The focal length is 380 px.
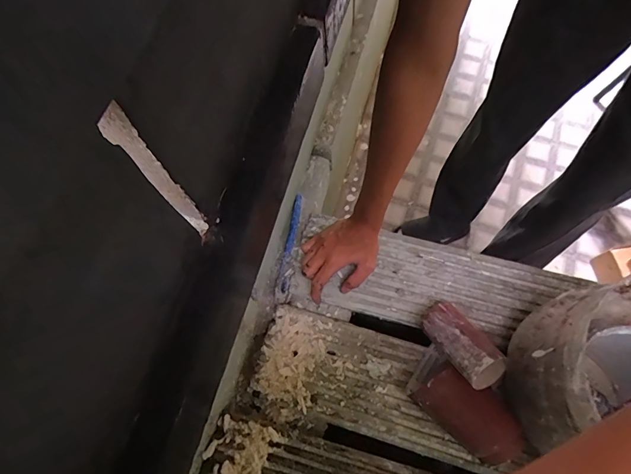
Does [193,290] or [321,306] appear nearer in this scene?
[193,290]

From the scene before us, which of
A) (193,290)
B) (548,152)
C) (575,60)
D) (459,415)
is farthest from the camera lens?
(548,152)

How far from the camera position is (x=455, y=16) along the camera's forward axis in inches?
13.52

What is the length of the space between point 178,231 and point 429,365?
0.419 m

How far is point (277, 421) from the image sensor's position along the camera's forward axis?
0.542 metres

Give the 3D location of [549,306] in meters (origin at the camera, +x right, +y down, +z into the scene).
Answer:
(0.291, 0.087, 0.470)

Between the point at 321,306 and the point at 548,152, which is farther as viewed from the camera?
the point at 548,152

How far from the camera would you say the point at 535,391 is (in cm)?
42.2

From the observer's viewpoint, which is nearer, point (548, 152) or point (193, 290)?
point (193, 290)

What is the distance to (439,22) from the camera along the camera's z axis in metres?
0.349

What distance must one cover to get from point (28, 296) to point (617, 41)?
0.760m

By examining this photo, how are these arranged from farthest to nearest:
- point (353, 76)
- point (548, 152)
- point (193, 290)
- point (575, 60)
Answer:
point (548, 152) > point (353, 76) > point (575, 60) > point (193, 290)

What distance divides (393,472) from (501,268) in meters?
0.342

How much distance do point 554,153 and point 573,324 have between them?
1130mm

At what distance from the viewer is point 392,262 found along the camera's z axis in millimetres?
615

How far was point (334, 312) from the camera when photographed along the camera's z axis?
0.608 meters

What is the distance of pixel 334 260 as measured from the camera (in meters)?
0.563

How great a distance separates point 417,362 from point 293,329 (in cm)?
18.9

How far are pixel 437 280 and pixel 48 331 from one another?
512 mm

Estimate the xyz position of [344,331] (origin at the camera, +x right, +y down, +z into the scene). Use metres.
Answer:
(0.045, 0.144, 0.574)

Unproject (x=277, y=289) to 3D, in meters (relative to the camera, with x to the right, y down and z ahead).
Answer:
(-0.061, 0.084, 0.606)

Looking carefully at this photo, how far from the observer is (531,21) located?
22.88 inches

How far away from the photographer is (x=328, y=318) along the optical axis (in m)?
0.583
